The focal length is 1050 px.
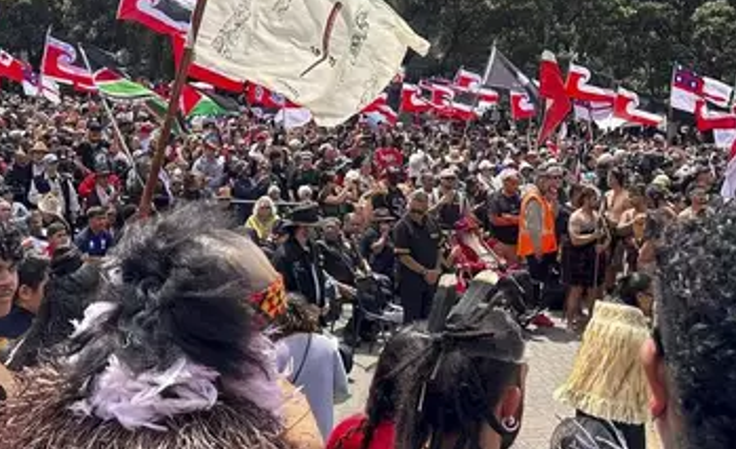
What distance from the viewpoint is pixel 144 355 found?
1951 mm

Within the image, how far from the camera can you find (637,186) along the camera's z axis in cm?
1204

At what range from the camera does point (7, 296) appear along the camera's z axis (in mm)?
3816

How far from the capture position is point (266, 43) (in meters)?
5.45

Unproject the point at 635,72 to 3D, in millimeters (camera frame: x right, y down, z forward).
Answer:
(9254, -5245, 36062)

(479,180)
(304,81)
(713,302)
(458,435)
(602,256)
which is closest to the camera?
(713,302)

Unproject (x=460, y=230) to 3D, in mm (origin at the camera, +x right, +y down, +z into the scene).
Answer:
(958, 63, 10841)

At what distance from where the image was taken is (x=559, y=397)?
14.3 ft

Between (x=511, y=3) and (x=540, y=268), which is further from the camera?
(x=511, y=3)

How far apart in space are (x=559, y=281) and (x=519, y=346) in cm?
1009

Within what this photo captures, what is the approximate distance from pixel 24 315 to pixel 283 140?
56.3 ft

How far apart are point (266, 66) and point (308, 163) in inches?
446

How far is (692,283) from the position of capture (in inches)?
60.9

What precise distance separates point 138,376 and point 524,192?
1030cm

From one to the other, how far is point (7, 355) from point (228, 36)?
2.24 m

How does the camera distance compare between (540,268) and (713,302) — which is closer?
(713,302)

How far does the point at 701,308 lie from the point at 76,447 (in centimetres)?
108

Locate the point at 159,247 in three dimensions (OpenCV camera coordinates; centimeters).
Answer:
(-41, 5, 209)

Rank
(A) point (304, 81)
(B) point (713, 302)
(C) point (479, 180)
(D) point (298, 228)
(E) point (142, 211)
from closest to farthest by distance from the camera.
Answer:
(B) point (713, 302) → (E) point (142, 211) → (A) point (304, 81) → (D) point (298, 228) → (C) point (479, 180)

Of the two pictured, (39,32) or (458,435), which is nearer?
(458,435)

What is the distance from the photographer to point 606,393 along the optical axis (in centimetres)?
427

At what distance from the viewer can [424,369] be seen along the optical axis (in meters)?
2.64

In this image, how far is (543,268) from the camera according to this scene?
12.4m
